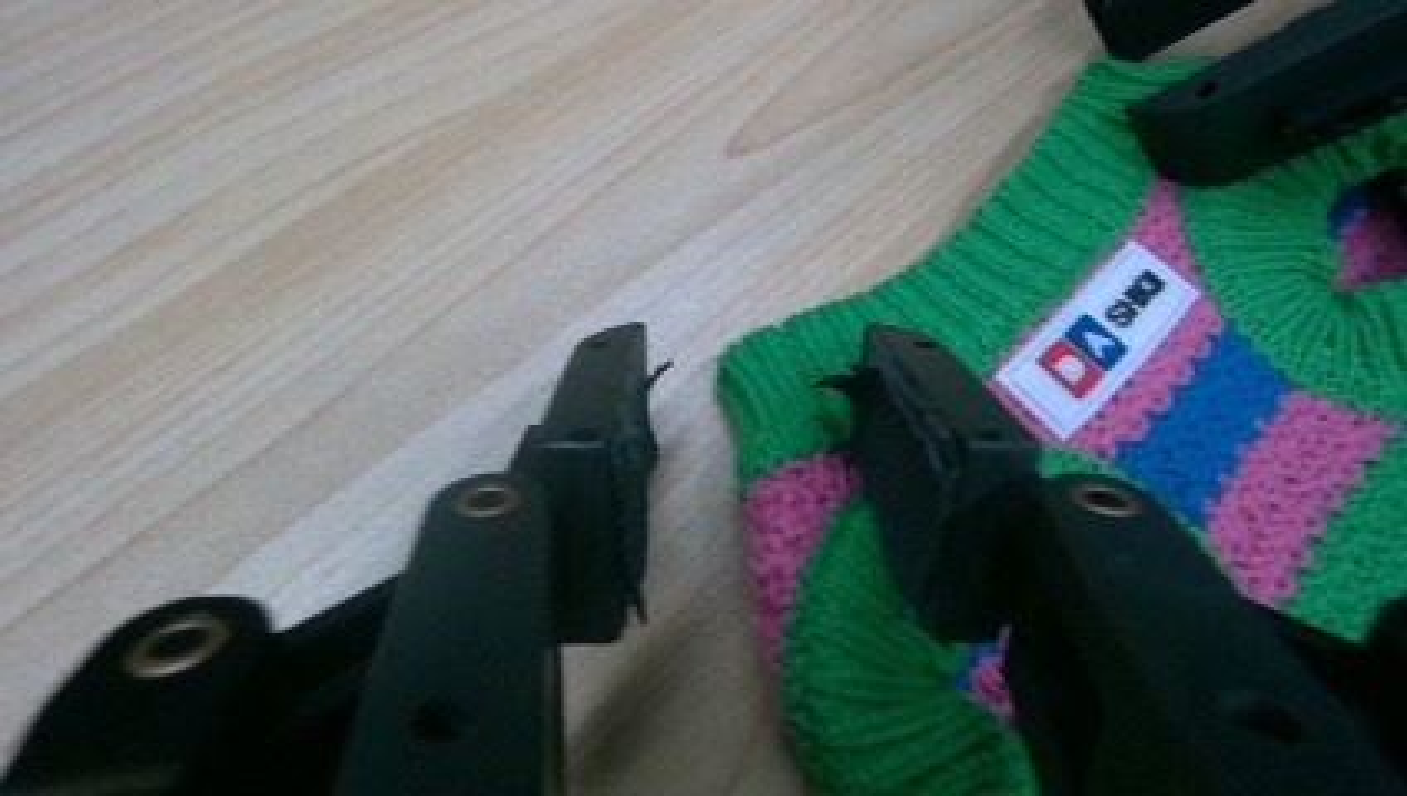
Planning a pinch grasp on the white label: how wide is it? About 14 mm.
